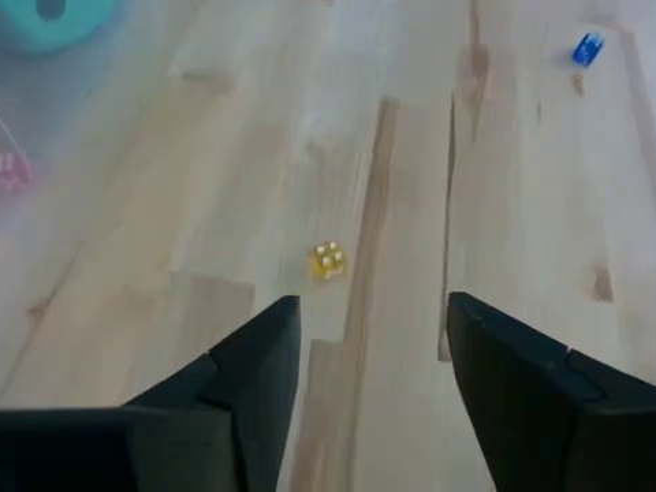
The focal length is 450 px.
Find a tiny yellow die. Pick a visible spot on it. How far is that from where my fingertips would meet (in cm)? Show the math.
Where the fingertips would meet: at (383, 319), depth ≈ 10.9 cm
Tiny yellow die: at (330, 258), depth ≈ 21.8 cm
Forward = object depth - fingertip depth = 21.8 - 10.9 = 10.9 cm
Right of the fingertips ≈ -1.5 cm
Down from the fingertips ≈ -1.1 cm
Distance = sqrt(forward^2 + right^2 + down^2) = sqrt(10.9^2 + (-1.5)^2 + (-1.1)^2) = 11.1 cm
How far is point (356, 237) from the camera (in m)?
0.23
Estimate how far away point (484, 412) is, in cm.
8.6
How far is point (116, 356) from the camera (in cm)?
19.0
